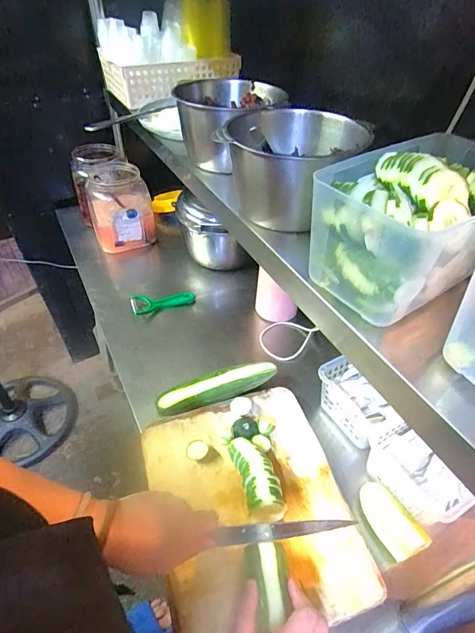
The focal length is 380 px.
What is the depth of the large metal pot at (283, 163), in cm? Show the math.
Opposite edges: (211, 137), (374, 137)
Actual size ≈ 20.6 cm
Size in pixels = 374 - 211 = 163 px
Distance = focal length · actual size / size in pixels = 380 · 20.6 / 163 = 48.0 cm
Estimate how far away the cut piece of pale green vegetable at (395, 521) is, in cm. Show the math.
Opposite edges: (363, 484), (416, 554)
Actual size ≈ 11.4 cm
Size in pixels = √((416 - 363)² + (554 - 484)²) = 88 px
Distance = focal length · actual size / size in pixels = 380 · 11.4 / 88 = 49.2 cm
